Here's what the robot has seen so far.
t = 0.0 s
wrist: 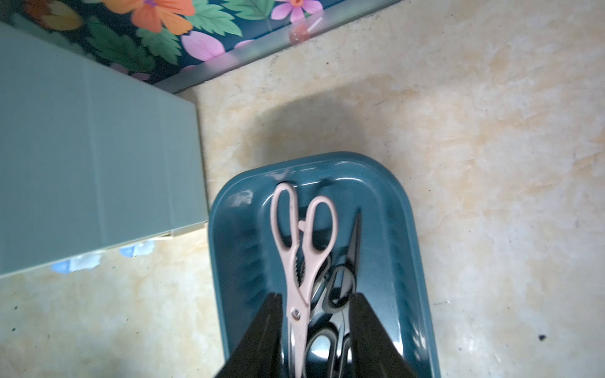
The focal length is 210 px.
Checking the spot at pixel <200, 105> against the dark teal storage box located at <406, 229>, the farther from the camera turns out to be the spot at pixel <200, 105>.
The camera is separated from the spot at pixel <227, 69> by 249 millimetres.
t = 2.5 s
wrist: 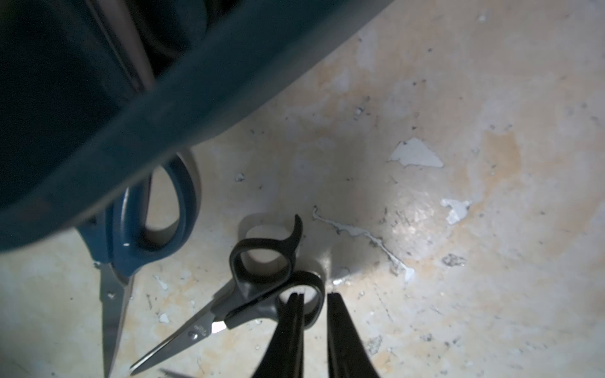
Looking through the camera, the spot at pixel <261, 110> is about 87 millimetres away.
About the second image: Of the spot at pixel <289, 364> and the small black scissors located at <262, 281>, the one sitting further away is the small black scissors located at <262, 281>.
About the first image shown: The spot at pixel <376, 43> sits 207 millimetres from the camera.
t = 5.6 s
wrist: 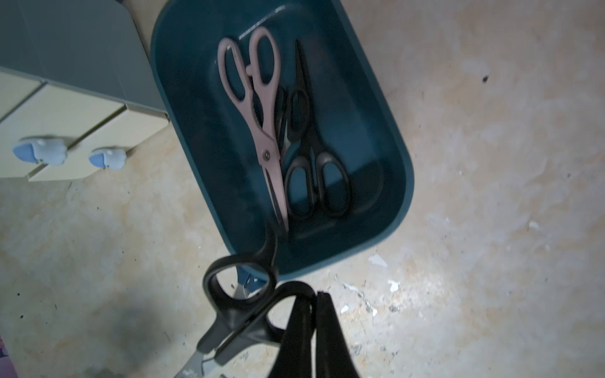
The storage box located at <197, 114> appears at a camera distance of 210 millimetres.
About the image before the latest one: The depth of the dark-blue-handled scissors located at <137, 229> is 101 millimetres.
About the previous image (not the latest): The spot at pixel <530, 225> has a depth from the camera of 89 millimetres.
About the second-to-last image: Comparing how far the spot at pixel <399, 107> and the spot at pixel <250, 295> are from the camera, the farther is the spot at pixel <250, 295>.
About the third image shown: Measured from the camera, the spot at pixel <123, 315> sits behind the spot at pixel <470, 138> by 110 millimetres.
